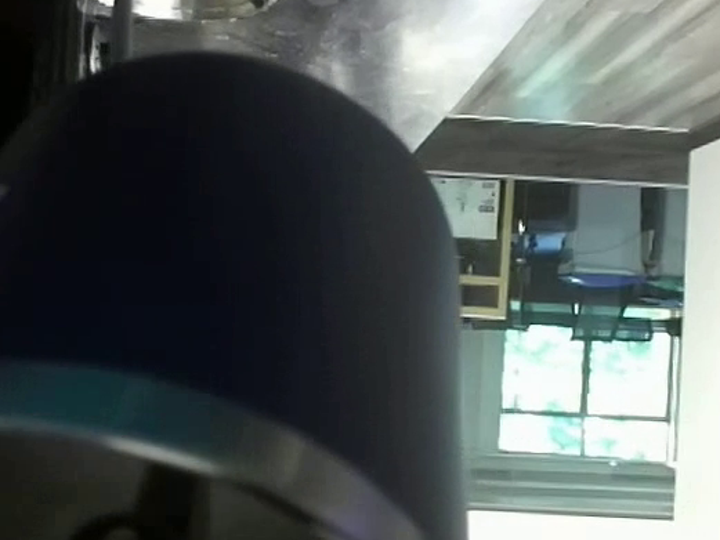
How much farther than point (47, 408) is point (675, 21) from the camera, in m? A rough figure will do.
3.5 metres.
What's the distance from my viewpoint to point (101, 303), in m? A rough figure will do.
0.1 metres.
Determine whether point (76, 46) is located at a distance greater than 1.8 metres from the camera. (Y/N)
N.
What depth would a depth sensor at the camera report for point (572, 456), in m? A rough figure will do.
5.4 metres.
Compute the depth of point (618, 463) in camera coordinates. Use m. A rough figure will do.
5.3 metres.
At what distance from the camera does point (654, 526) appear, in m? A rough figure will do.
4.7 metres.
